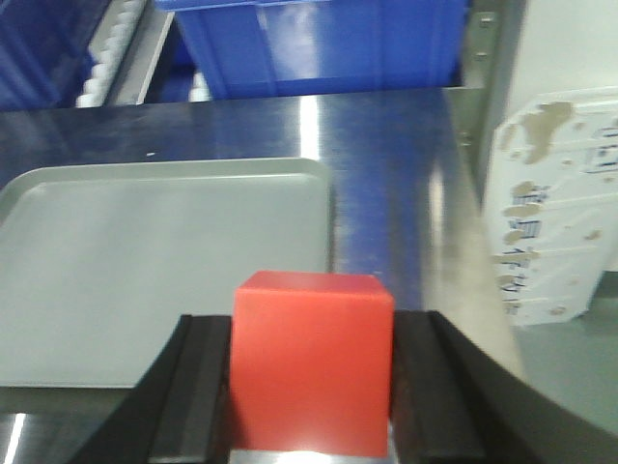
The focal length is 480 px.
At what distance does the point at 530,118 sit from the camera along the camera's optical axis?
0.815 metres

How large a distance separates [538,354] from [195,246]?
101.1 centimetres

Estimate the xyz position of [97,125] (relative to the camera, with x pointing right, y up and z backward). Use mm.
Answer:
(-258, 113, -598)

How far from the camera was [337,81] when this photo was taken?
0.597 metres

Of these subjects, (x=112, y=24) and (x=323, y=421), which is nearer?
(x=323, y=421)

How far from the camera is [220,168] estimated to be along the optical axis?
0.489 meters

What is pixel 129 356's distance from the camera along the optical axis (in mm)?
369

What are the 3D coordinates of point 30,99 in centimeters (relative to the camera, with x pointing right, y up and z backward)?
(-36.5, 15.6, -64.3)

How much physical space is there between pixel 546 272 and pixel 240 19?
0.865 metres

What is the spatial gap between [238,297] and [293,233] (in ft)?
1.101

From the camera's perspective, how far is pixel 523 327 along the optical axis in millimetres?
1198

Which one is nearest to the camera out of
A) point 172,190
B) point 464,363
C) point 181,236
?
point 464,363

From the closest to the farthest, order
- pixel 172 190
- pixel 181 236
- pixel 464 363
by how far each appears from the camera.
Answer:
pixel 464 363
pixel 181 236
pixel 172 190

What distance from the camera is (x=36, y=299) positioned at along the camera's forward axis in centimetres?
41.7

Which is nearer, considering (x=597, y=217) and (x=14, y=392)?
(x=14, y=392)

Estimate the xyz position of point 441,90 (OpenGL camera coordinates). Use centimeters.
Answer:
(16.1, 15.2, -57.8)

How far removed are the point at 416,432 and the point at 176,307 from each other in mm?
338

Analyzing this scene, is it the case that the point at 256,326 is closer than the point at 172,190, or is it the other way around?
the point at 256,326

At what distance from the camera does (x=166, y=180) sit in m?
0.499

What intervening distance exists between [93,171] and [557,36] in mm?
684

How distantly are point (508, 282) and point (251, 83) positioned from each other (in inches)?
30.49

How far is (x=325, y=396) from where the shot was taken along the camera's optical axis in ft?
0.321

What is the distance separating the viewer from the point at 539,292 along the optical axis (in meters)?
1.105
